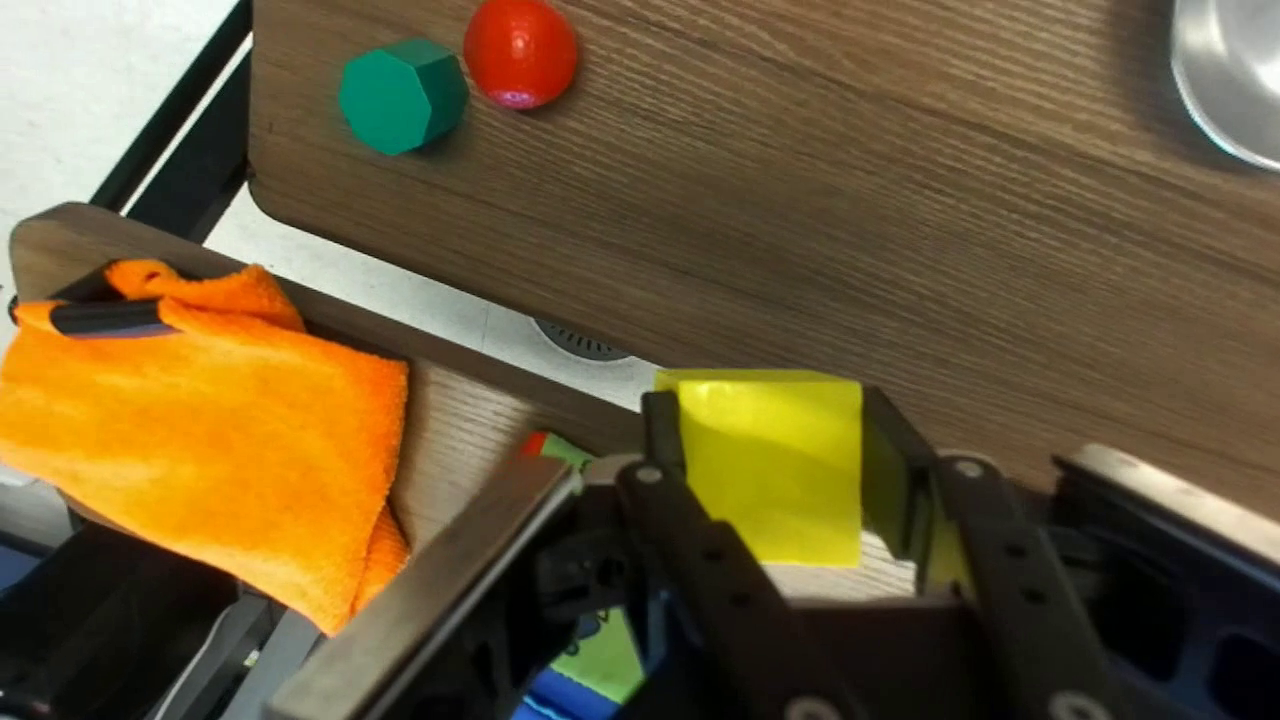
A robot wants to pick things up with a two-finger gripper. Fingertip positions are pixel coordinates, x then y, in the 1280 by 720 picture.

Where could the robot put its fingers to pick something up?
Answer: [[384, 17], [450, 158]]

